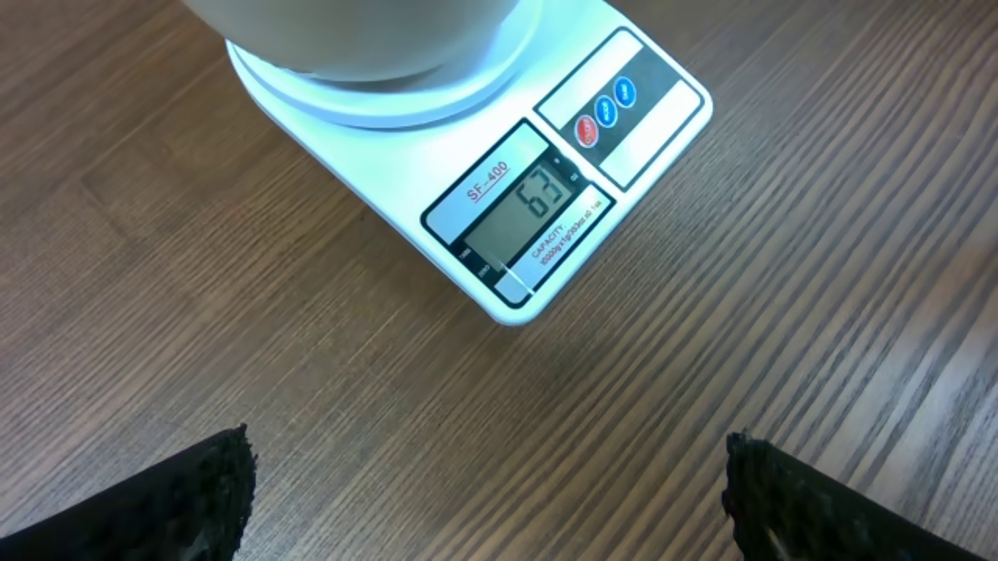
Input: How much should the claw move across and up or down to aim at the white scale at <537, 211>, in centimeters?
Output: 1.6 centimetres right and 0.5 centimetres up
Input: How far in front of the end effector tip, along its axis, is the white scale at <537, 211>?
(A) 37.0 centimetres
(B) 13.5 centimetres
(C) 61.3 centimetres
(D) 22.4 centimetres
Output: B
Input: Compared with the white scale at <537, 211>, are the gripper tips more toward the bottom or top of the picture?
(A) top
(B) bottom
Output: B
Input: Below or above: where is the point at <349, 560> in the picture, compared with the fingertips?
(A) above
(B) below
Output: B
